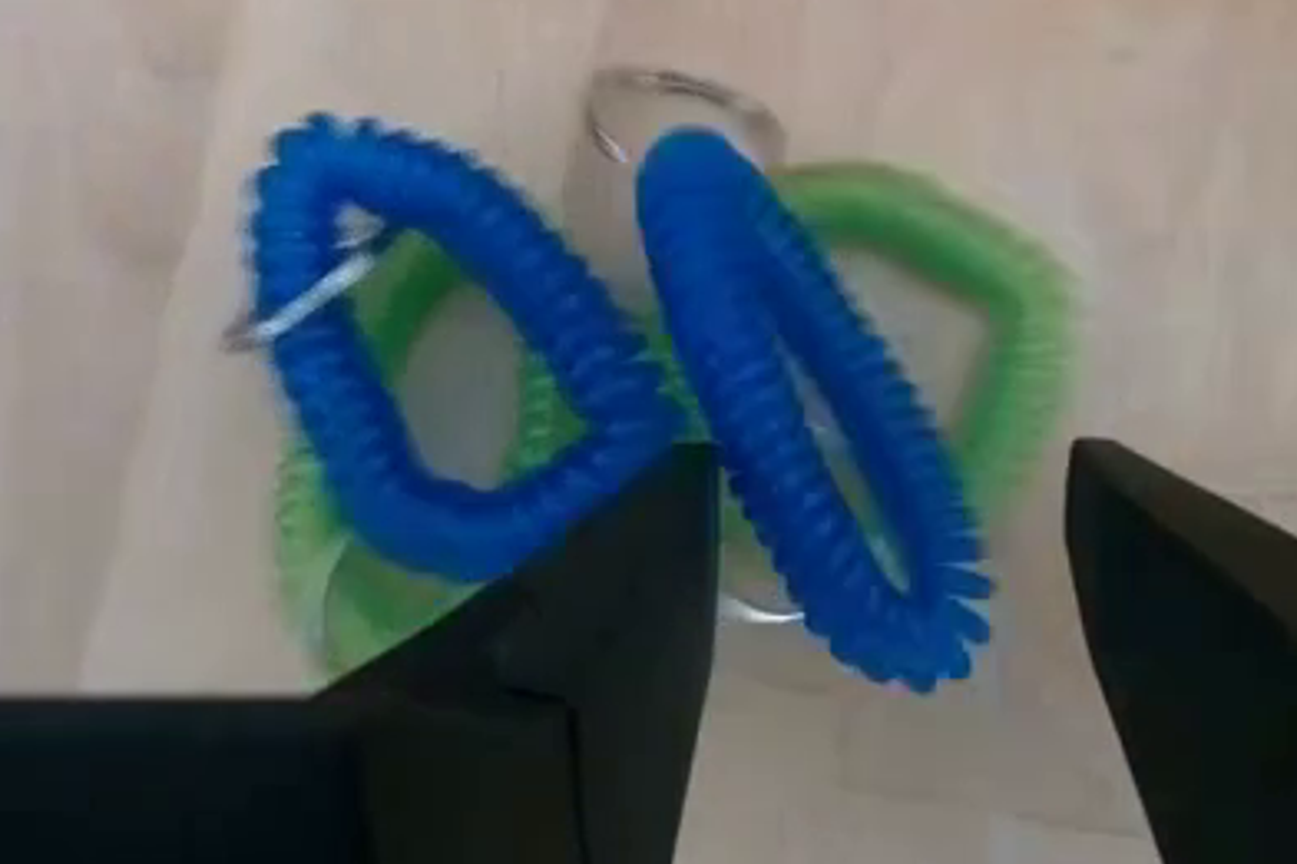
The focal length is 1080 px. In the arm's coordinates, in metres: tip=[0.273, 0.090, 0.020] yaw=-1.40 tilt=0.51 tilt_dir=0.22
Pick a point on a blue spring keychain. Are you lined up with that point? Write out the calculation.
Blue spring keychain: pixel (795, 415)
Spot straight below the gripper: (887, 485)
Offset right in the image ≈ -0.010 m
Offset up in the image ≈ 0.007 m
Image right, in the arm's axes = (cos(yaw), sin(yaw)) = (cos(-1.40), sin(-1.40)) = (0.170, -0.985)
Image up, in the arm's axes = (-sin(yaw), cos(yaw)) = (0.985, 0.170)
Move = offset right × image right + offset up × image up = -0.010 × (0.170, -0.985) + 0.007 × (0.985, 0.170) = (0.005, 0.011) m
New position = tip + move = (0.273, 0.090) + (0.005, 0.011) = (0.278, 0.101) m
Length of the move = √(0.005² + 0.011²) = 0.012 m
Lined up (within 0.02 m)? 0.012 < 0.02, so yes
